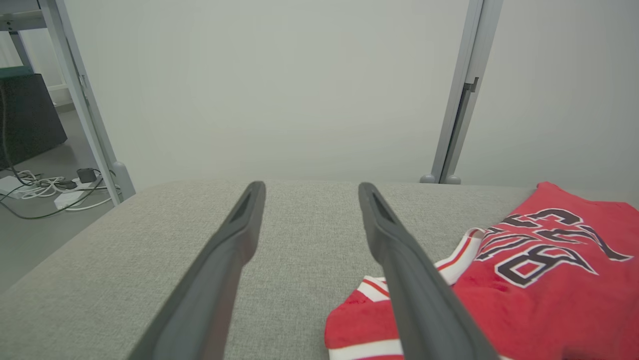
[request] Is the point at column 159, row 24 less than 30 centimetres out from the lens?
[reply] No.
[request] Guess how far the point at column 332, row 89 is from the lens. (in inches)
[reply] Approx. 23.8 inches.
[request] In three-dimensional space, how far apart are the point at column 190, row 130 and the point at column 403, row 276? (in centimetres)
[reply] Approx. 74.7 centimetres.
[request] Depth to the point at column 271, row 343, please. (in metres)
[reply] Approx. 0.178 metres.
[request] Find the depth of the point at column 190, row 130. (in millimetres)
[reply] Approx. 688 millimetres.
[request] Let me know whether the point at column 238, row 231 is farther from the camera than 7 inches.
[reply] No.
